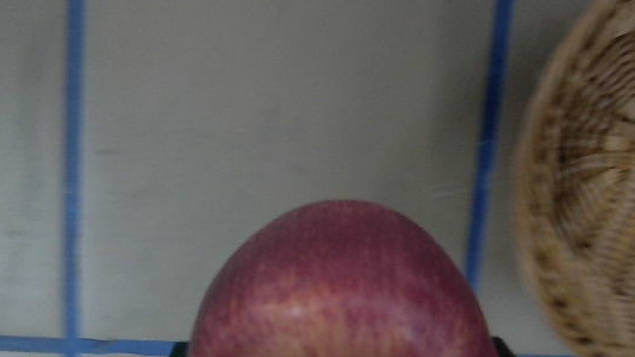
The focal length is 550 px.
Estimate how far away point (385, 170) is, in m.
0.322
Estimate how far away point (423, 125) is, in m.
0.318
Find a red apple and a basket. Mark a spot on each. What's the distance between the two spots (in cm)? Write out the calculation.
Red apple: pixel (341, 334), depth ≈ 11.6 cm
Basket: pixel (595, 149), depth ≈ 31.0 cm
Gap across the image ≈ 16.4 cm
Depth gap = 31.0 − 11.6 = 19.4 cm
Distance = √(gap across the image² + depth gap²) = √(16.4² + 19.4²) = 25.4 cm
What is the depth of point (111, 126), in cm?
31.4
